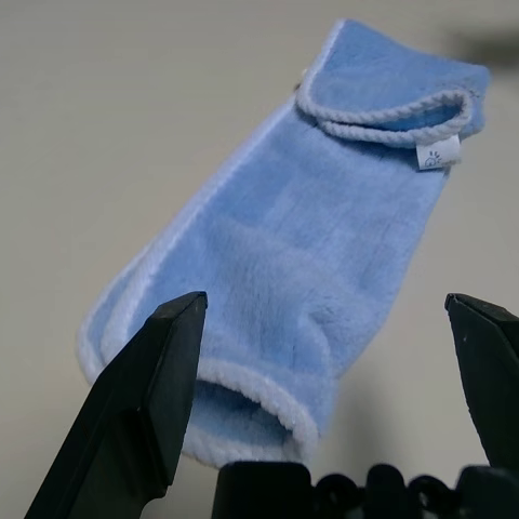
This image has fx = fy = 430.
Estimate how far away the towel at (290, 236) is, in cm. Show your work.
Physical size ≈ 10.7 cm
Edge pixels: (201, 189), (396, 293)
Apparent size = √((396 − 201)² + (293 − 189)²) = 221 px
Distance = focal length × physical size / apparent size = 430 × 10.7 / 221 = 20.8 cm
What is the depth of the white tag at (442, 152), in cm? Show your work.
Physical size ≈ 2.1 cm
Edge pixels: (417, 159), (459, 148)
Apparent size = √((459 − 417)² + (159 − 148)²) = 43 px
Distance = focal length × physical size / apparent size = 430 × 2.1 / 43 = 21.0 cm
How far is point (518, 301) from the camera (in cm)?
19.3
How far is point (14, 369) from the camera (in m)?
0.171
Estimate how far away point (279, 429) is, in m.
0.153
